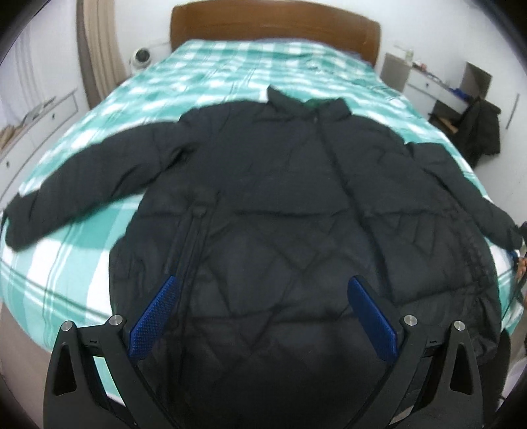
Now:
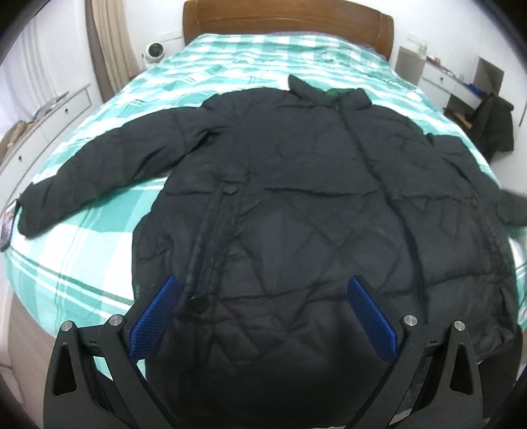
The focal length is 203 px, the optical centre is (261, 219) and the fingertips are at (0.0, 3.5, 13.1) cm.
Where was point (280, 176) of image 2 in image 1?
[249, 196]
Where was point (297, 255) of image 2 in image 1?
[261, 278]
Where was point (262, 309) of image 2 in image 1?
[227, 329]
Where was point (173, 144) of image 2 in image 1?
[150, 161]
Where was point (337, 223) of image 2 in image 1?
[303, 246]
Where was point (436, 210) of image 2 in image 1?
[411, 226]
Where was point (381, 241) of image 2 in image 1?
[348, 262]
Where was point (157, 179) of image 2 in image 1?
[134, 197]
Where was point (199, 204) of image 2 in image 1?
[169, 227]
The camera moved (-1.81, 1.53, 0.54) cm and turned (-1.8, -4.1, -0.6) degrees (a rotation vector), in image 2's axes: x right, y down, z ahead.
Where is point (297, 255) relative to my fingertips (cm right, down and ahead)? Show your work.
In image 1: (261, 278)
Lens distortion: small
With the camera's turn undone = (261, 278) rotated by (1.8, 4.1, 0.6) degrees = (275, 271)
Disparity in x = 275 − 297 = -22 px
Pixels from centre = 275 − 261 = 14 px
Depth = (focal length × move right − pixels from centre × move ahead) / disparity = (203 × (-1.81) − 14 × 0.54) / (-22) = (-367.43 − 7.56) / (-22) = -374.99 / (-22) = 17.0 cm
Right of the camera = (x − centre x) × depth / focal length = (297 − 261) × 17.0 / 203 = 3.0 cm
Down from the camera = (y − centre y) × depth / focal length = (255 − 219) × 17.0 / 203 = 3.0 cm
Offset = (right, down, depth) − fingertips = (3.0, 3.0, 17.0) − (0.0, 3.5, 13.1) = (3.0, -0.5, 3.9) cm
Between the fingers? no
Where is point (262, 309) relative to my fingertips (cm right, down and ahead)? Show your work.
In image 1: (227, 329)
Lens distortion: too large to triangulate
Depth ≈ 14.7 cm
Right of the camera ≈ 0.0 cm
Down from the camera ≈ 7.0 cm
Offset = (right, down, depth) − fingertips = (0.0, 7.0, 14.7) − (0.0, 3.5, 13.1) = (0.0, 3.5, 1.6) cm
Between the fingers? no
